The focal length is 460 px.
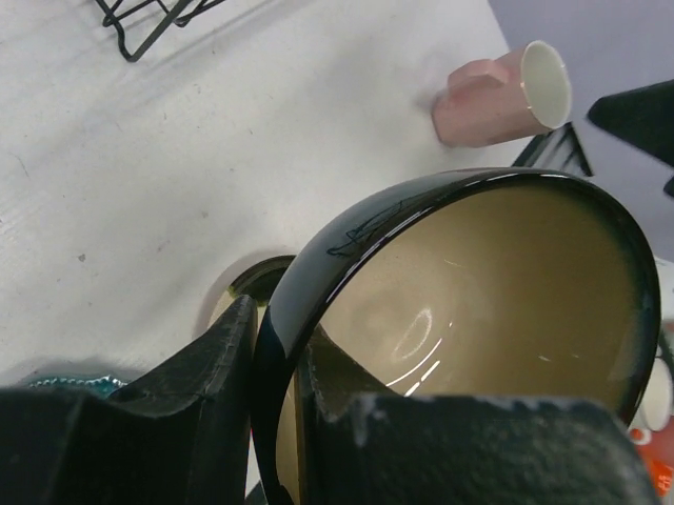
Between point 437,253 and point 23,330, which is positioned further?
point 23,330

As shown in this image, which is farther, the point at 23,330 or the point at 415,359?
the point at 23,330

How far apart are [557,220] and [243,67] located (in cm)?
31.2

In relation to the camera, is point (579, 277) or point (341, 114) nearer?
point (579, 277)

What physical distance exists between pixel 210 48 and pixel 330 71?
4.72 inches

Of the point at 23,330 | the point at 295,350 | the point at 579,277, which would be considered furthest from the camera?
the point at 23,330

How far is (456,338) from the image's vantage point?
0.571ft

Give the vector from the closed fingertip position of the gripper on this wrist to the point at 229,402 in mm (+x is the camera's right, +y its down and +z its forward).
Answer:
(0, 10, -64)

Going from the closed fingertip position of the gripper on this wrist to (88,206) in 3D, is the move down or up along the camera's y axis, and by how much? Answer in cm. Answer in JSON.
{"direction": "up", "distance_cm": 5.0}

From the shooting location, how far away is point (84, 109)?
29.3 centimetres

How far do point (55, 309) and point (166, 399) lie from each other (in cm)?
26.3

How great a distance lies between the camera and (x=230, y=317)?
4.68 inches

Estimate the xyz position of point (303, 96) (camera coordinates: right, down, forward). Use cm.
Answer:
(-3.1, -14.0, 40.8)

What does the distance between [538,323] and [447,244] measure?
0.043 meters

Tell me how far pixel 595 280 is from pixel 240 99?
0.305m

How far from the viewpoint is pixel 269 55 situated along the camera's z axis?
0.387 meters

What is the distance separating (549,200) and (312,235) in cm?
28.9

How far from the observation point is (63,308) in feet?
0.914

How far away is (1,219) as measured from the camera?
26.0cm

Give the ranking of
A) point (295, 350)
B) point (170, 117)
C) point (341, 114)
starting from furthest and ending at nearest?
point (341, 114) → point (170, 117) → point (295, 350)

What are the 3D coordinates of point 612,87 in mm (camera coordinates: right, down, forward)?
(355, -214, 628)

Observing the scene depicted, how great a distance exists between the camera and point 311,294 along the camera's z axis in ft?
0.328

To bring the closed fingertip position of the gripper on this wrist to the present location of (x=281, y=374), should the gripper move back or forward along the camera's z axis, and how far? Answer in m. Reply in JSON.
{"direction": "back", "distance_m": 0.050}

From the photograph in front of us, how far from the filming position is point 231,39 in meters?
0.366

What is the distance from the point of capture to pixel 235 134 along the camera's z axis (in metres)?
0.364

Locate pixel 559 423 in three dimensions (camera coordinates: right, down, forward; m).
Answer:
(0.016, 0.012, 0.034)

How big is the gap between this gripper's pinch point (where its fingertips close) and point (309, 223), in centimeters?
26.0
